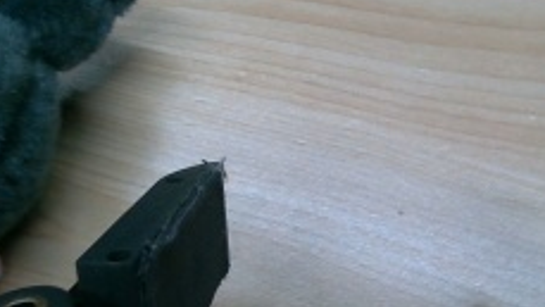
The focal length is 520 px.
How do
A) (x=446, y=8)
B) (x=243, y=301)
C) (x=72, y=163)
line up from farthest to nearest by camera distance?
(x=446, y=8), (x=72, y=163), (x=243, y=301)

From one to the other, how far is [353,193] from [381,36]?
0.180 ft

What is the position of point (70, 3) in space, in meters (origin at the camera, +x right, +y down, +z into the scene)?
(-0.044, -0.033, 0.125)

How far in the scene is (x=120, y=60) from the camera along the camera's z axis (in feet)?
0.51

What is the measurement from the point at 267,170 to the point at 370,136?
0.03 m

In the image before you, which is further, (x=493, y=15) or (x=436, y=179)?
(x=493, y=15)

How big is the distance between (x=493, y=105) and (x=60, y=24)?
110 mm

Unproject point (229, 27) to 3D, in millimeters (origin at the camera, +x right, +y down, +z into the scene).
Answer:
(-12, -38, 161)

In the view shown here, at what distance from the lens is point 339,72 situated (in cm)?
14.9

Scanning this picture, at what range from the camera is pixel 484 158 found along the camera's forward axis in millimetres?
131

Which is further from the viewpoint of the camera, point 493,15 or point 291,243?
point 493,15

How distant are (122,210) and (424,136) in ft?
0.26

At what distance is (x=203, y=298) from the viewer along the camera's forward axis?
8.7cm

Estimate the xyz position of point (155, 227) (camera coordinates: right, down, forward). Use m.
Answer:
(-0.016, 0.011, 0.077)

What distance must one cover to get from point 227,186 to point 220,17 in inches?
2.32

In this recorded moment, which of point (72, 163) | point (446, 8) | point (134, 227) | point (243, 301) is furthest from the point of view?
point (446, 8)

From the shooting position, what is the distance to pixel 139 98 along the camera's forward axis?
0.15m

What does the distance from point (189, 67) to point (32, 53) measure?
46mm

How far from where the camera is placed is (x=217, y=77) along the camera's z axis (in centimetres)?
15.1

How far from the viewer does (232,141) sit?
0.14m

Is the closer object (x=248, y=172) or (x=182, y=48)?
(x=248, y=172)

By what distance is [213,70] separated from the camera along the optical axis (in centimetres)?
15.3

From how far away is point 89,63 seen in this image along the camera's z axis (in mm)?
157
